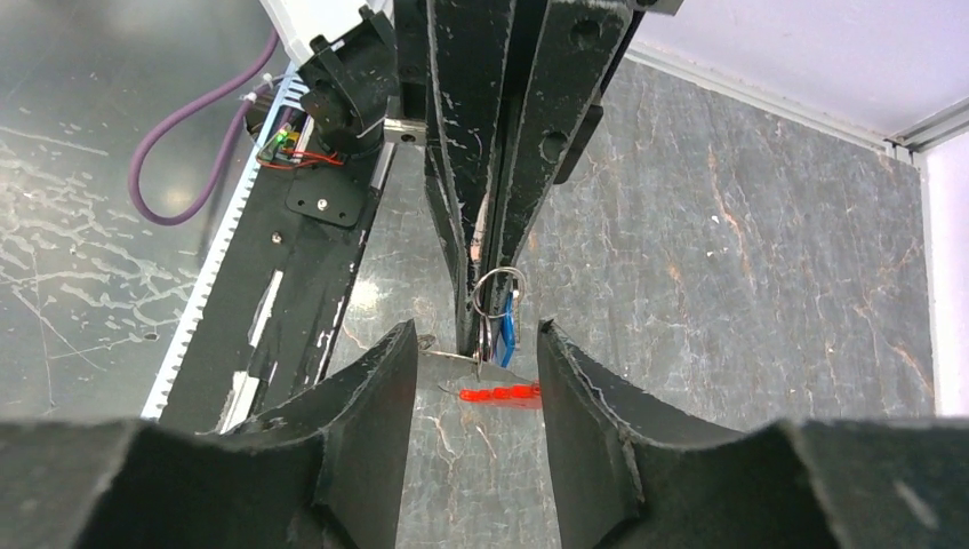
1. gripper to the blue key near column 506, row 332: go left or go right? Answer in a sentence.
To bring the tool in line with the blue key near column 506, row 332, nudge it right.
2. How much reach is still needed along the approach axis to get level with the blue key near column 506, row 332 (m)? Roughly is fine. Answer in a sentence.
The approach depth from the fingertips to the blue key near column 506, row 332 is about 0.01 meters.
